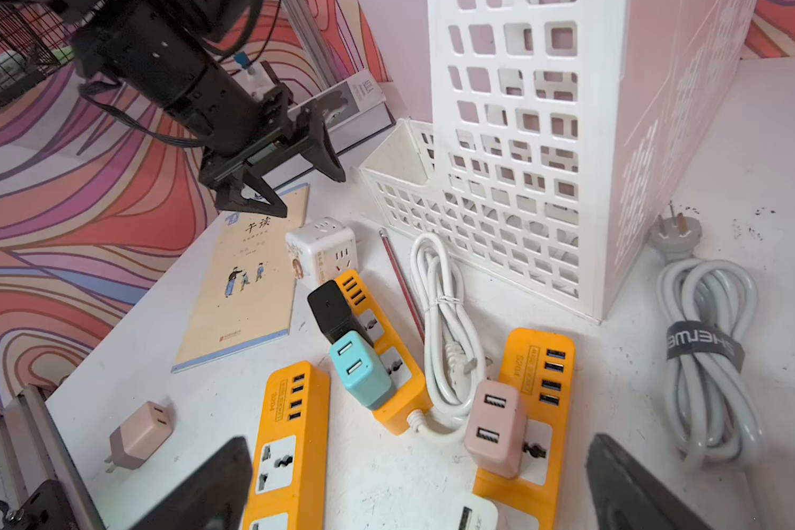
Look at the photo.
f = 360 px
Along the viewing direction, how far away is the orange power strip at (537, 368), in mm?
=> 259 millimeters
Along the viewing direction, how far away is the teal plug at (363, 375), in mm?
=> 249 millimeters
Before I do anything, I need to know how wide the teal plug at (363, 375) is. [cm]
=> 3.0 centimeters
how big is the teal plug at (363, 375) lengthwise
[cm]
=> 5.6 centimeters
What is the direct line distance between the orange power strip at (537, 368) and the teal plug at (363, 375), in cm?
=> 12.5 centimeters
